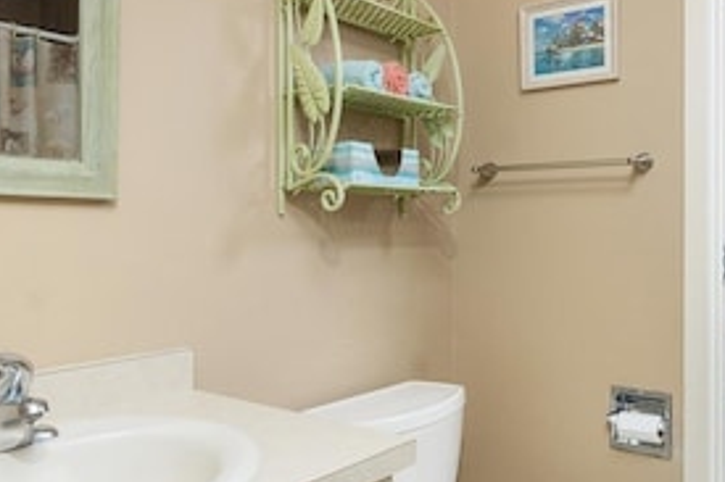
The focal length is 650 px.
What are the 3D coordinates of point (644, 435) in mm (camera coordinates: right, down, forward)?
(711, 489, 1523)

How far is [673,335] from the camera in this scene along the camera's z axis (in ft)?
4.84

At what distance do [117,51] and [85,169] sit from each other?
221 millimetres

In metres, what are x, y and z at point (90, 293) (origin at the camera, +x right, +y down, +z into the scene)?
(-0.45, 0.09, 1.27)

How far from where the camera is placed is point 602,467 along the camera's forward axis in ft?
5.33

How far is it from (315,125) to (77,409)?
2.41 feet

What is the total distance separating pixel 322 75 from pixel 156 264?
0.55 m

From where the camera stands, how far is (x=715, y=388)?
1.43 meters

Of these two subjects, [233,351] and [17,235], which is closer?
[17,235]

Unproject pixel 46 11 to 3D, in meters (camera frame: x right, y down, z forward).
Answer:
(-0.50, -0.38, 1.21)

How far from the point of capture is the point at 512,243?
5.93ft

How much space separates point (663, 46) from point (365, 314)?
1.01m

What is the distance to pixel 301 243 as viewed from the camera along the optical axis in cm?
160

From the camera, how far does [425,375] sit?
6.16ft

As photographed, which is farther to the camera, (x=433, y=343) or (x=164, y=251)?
(x=433, y=343)

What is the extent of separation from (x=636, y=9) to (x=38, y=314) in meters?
1.43

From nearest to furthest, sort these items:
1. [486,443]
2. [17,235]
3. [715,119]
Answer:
1. [17,235]
2. [715,119]
3. [486,443]

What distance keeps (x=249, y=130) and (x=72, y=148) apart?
355mm

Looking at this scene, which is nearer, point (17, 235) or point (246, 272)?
point (17, 235)

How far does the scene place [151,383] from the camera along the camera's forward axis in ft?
4.35

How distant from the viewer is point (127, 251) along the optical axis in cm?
131

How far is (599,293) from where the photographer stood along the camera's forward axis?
1.62 m

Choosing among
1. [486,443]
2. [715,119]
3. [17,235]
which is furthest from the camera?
[486,443]
